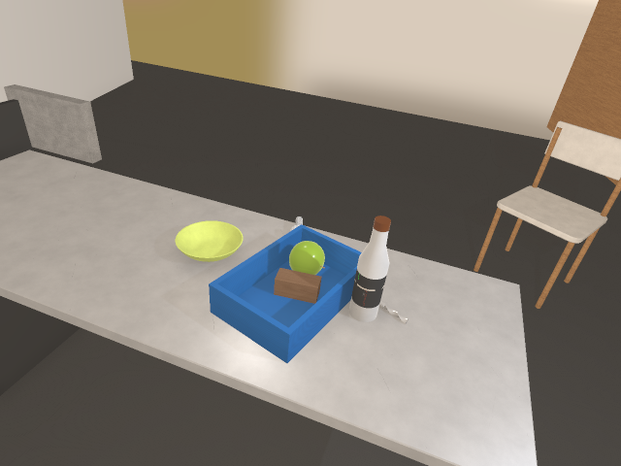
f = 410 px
In camera coordinates, the bowl at pixel (209, 241) has a depth of 104.1 centimetres.
In camera coordinates, the spot at (315, 286) has a depth of 86.6 centimetres.
The block at pixel (297, 285) has a depth from the camera of 87.2 centimetres.
Between the spot at (299, 222) and the spot at (246, 325), the greater distance from the camera belongs to the spot at (299, 222).
The bottle at pixel (371, 274) appears at a camera distance of 78.9 centimetres.
For the spot at (223, 335) versus the spot at (207, 404), the deeper object is the spot at (207, 404).
The camera sees the spot at (164, 213) at a depth of 114.0 centimetres.
